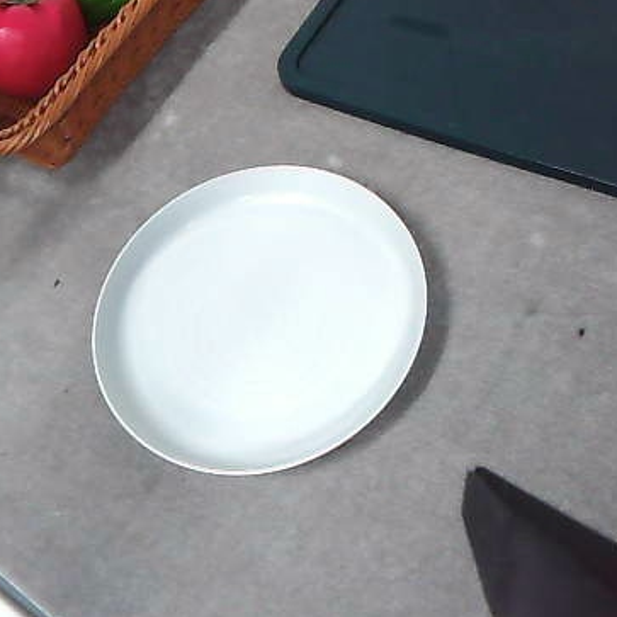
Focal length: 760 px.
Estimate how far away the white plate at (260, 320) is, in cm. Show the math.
Actual size ≈ 18.4 cm
Opposite edges: (106, 397), (413, 243)
Size in the image = √((413 - 106)² + (397 - 243)²) = 343 px
Distance = focal length × actual size / size in the image = 760 × 18.4 / 343 = 40.8 cm
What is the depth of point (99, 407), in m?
0.44
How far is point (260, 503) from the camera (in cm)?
38.1
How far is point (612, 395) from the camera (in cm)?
35.1
